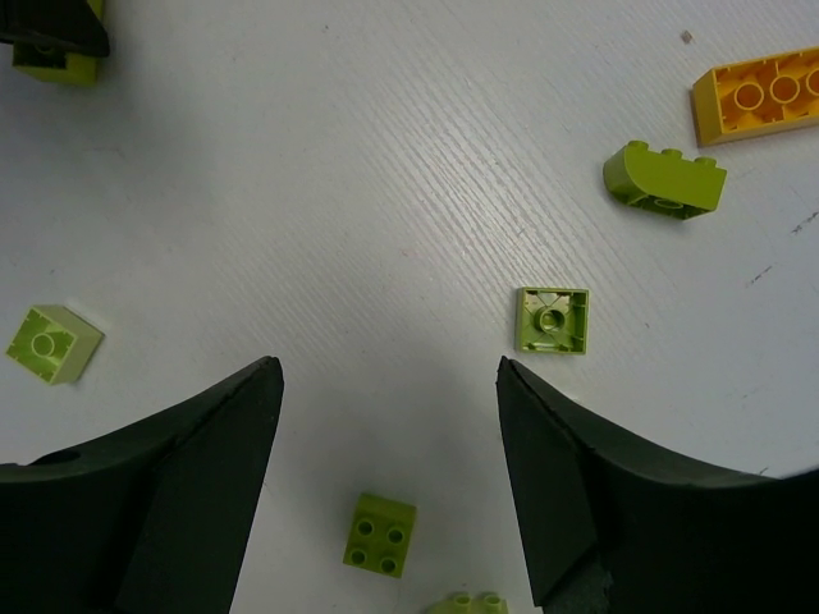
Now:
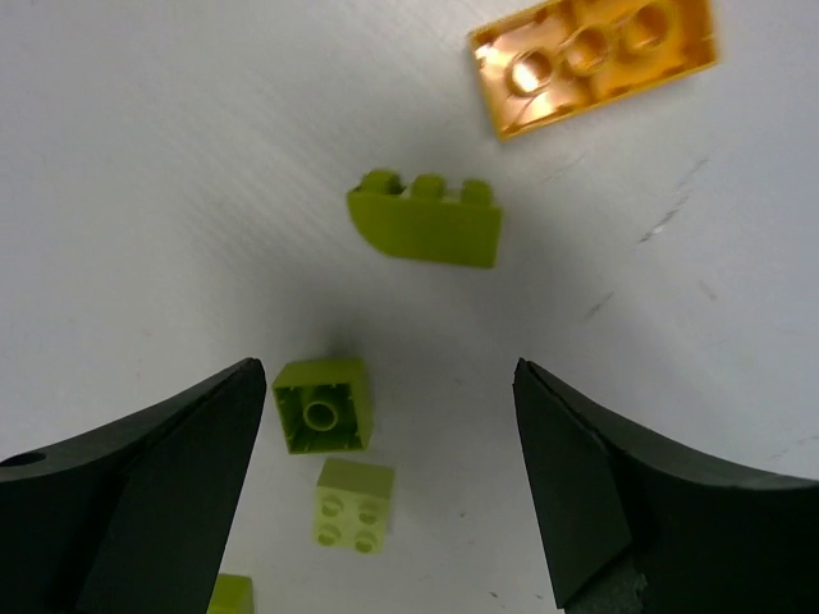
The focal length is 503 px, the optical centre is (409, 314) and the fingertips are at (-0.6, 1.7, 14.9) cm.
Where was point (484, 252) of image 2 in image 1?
[711, 197]
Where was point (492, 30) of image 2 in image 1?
[725, 69]
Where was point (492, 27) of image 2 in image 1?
[725, 67]
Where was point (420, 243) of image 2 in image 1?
[667, 184]
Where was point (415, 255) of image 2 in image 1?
[659, 195]
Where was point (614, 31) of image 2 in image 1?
[800, 80]
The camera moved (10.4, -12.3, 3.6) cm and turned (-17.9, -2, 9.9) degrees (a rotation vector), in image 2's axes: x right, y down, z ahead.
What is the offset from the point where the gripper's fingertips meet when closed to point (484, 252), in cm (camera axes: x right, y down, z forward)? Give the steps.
Match in image 1: (711, 197)
Lens distortion: small
Corrected for the turn = (711, 197) rotated by (17.9, 2, -9.9) degrees = (742, -58)
Parallax in y = -58 - 252 = -310 px
Pixels from centre = -58 - 314 = -372 px
Depth = (focal length * move down - pixels from centre * move ahead) / parallax = (503 * (-12.3) - (-372) * 3.6) / (-310) = (-6186.9 - (-1339.2)) / (-310) = -4847.7 / (-310) = 15.6 cm
Right of the camera = (x - centre x) * depth / focal length = (484 - 409) * 15.6 / 503 = 2.3 cm
Down from the camera = (y - centre y) * depth / focal length = (252 - 314) * 15.6 / 503 = -1.9 cm
Offset = (right, down, depth) - fingertips = (2.3, -1.9, 15.6) - (-0.6, 1.7, 14.9) = (2.9, -3.6, 0.7) cm
Would the fingertips close on that exact spot? no
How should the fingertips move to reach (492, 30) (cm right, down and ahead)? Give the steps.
Match in image 1: (725, 69)
Lens distortion: small
Corrected for the turn = (725, 69) rotated by (17.9, 2, -9.9) degrees = (765, -256)
Parallax in y = -256 - 30 = -286 px
Pixels from centre = -256 - 314 = -570 px
Depth = (focal length * move down - pixels from centre * move ahead) / parallax = (503 * (-12.3) - (-570) * 3.6) / (-286) = (-6186.9 - (-2052)) / (-286) = -4134.9 / (-286) = 14.5 cm
Right of the camera = (x - centre x) * depth / focal length = (492 - 409) * 14.5 / 503 = 2.4 cm
Down from the camera = (y - centre y) * depth / focal length = (30 - 314) * 14.5 / 503 = -8.2 cm
Offset = (right, down, depth) - fingertips = (2.4, -8.2, 14.5) - (-0.6, 1.7, 14.9) = (3.0, -9.9, -0.4) cm
Would the fingertips close on that exact spot? no
